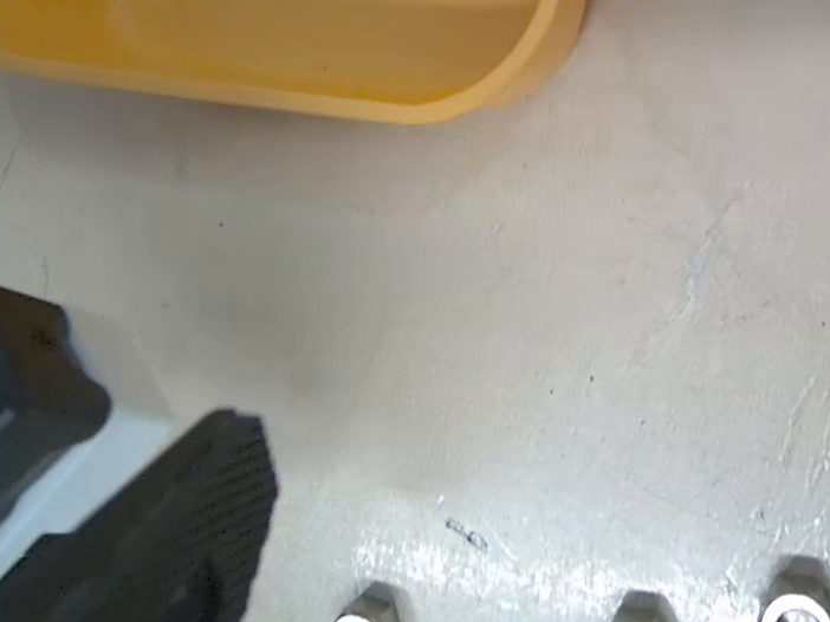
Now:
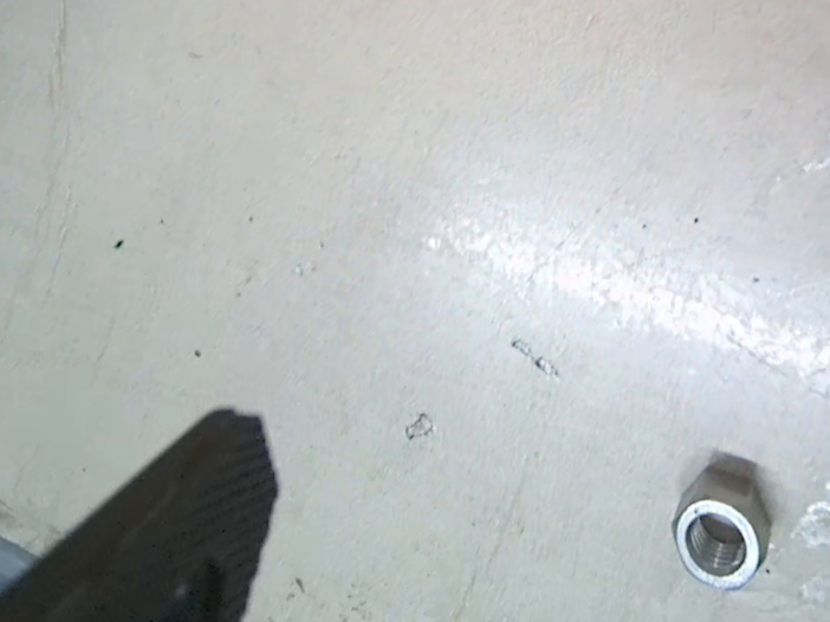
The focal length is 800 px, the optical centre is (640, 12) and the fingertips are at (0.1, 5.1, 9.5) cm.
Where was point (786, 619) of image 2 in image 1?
out of view
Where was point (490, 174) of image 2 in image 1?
[423, 369]
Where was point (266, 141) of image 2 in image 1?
[227, 372]
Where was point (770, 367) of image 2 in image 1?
[661, 499]
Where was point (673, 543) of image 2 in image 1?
out of view
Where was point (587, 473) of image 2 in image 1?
out of view
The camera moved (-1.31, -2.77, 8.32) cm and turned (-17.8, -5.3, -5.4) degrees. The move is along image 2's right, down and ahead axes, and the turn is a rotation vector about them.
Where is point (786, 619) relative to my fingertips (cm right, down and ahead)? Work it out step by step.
Match in image 1: out of view, so can't triangulate
Depth: about 22.9 cm
Right of the camera: about 4.2 cm
Down from the camera: about 16.2 cm
From the fingertips = (right, down, depth) - fingertips = (4.2, 16.2, 22.9) - (0.1, 5.1, 9.5) = (4.1, 11.1, 13.4) cm
Between the fingers? no
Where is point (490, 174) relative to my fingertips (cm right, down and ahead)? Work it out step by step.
Match in image 1: (423, 369)
Lens distortion: small, but non-square pixels can throw off triangulation
Depth: about 24.9 cm
Right of the camera: about -4.7 cm
Down from the camera: about 4.7 cm
From the fingertips = (right, down, depth) - fingertips = (-4.7, 4.7, 24.9) - (0.1, 5.1, 9.5) = (-4.8, -0.4, 15.4) cm
Between the fingers? no
